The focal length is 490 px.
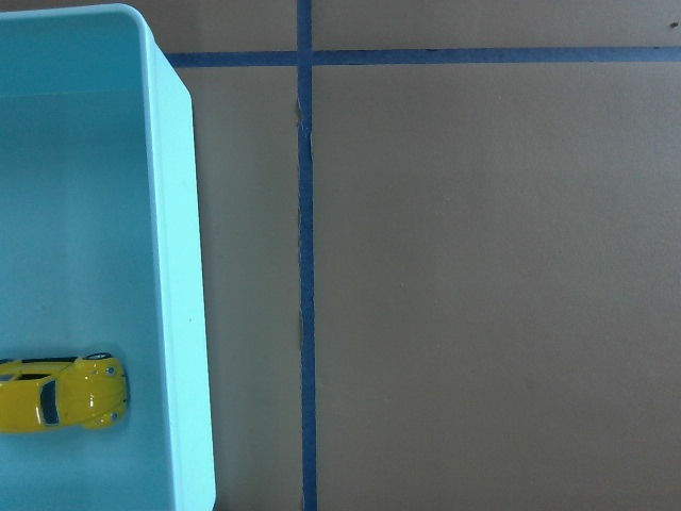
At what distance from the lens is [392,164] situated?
13.81 inches

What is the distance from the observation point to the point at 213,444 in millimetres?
359

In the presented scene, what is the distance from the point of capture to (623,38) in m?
0.346

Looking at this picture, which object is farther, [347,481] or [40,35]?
[347,481]

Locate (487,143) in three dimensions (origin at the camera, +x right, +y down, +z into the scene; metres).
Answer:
(0.104, -0.079, 0.350)

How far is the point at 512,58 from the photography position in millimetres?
347

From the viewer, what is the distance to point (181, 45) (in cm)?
34.7

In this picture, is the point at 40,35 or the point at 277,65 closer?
the point at 40,35

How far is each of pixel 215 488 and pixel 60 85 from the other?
30.4 centimetres

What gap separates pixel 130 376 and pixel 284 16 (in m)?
0.280

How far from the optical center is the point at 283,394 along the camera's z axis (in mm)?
358

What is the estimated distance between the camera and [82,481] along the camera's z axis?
35.9 cm

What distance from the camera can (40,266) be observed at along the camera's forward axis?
35.3 cm

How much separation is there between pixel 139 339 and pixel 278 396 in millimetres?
108

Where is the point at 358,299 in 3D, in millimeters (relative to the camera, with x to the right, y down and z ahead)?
(12, 33, 355)

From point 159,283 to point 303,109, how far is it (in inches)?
6.60

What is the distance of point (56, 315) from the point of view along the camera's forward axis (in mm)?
354

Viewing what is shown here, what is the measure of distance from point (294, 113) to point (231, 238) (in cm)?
10.0

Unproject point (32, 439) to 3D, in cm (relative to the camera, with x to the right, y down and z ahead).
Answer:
(-22.6, 13.5, 35.8)

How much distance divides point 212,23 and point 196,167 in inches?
3.99

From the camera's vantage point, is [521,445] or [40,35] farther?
[521,445]
